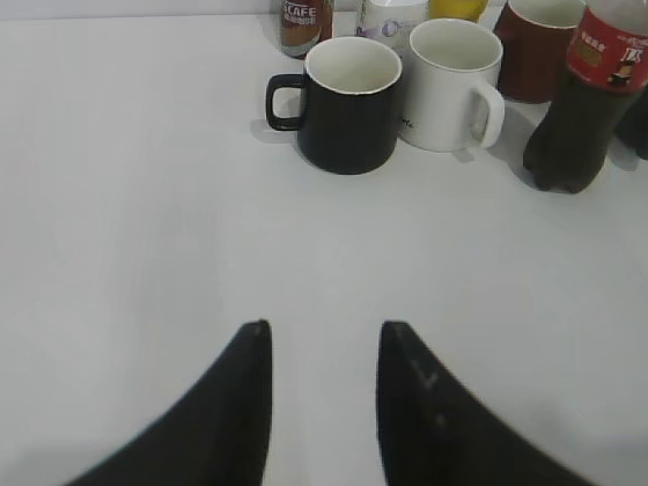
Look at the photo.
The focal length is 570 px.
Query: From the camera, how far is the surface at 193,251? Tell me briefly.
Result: I'd estimate 0.428 m.
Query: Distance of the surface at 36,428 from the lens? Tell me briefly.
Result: It's about 0.340 m away.
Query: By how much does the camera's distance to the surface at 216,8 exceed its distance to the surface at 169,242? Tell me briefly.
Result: 0.215 m farther.
